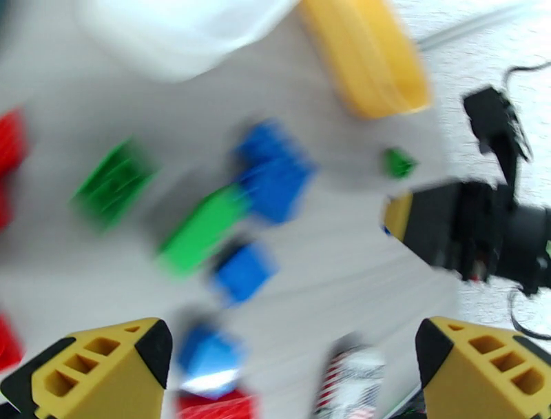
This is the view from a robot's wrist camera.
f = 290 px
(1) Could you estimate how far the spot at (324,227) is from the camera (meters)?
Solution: about 0.286 m
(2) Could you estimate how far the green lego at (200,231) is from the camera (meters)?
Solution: about 0.170 m
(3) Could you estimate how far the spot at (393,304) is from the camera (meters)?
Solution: about 0.350 m
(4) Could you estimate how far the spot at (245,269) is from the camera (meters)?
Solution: about 0.204 m
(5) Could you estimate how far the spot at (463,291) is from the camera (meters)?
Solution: about 0.556 m
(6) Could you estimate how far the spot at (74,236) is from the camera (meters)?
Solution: about 0.145 m
